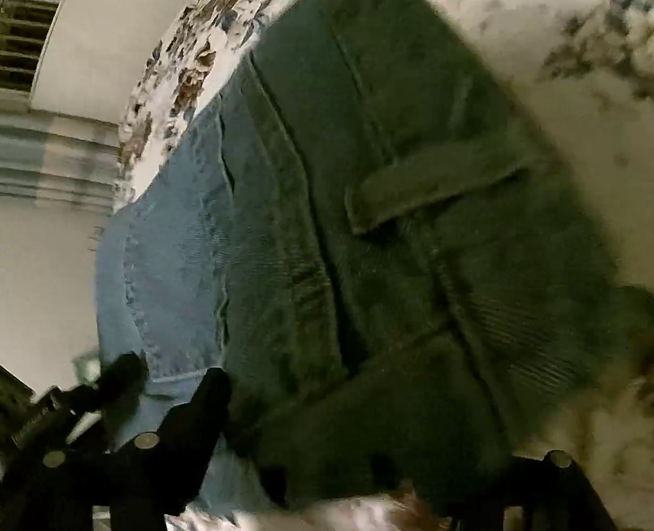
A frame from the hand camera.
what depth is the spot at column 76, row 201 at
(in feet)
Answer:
around 4.9 ft
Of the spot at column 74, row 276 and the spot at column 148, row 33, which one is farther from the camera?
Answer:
the spot at column 74, row 276
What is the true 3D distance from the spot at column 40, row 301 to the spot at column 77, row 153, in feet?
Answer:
around 2.7 ft
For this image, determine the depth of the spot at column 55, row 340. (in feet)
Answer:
around 4.2 ft
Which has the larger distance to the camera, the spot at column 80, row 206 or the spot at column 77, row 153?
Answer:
the spot at column 80, row 206
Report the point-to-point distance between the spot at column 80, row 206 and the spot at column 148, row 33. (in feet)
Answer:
around 3.7 ft
